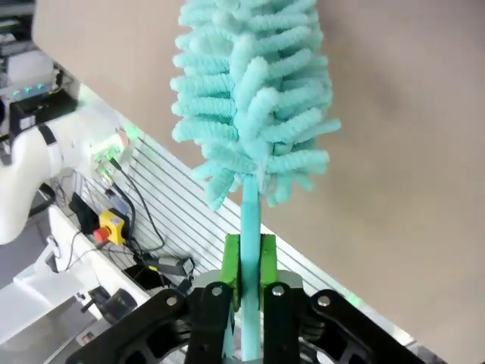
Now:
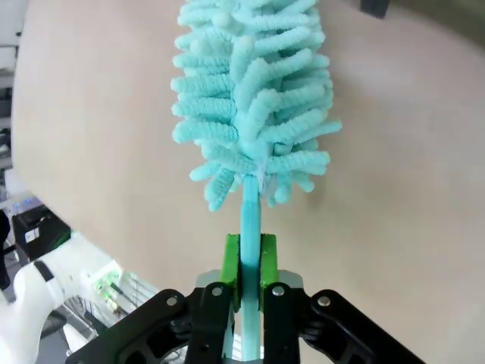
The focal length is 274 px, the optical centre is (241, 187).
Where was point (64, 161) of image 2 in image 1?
[97, 21]
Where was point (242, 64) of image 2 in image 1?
moved
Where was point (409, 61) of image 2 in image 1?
out of view
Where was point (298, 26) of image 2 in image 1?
moved
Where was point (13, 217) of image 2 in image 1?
[10, 105]
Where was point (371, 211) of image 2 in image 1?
[397, 101]
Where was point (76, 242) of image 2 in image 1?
[83, 112]
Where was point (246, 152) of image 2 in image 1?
moved
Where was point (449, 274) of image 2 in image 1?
[452, 185]
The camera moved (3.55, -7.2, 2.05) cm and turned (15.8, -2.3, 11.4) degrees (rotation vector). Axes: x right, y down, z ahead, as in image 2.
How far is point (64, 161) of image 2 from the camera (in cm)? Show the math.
Match in image 1: (97, 21)
Lens distortion: too large to triangulate
Depth by eye ~ 38.2 cm
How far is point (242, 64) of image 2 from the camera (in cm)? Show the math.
Match in image 1: it moved, so can't triangulate
Depth by eye ~ 9.7 cm
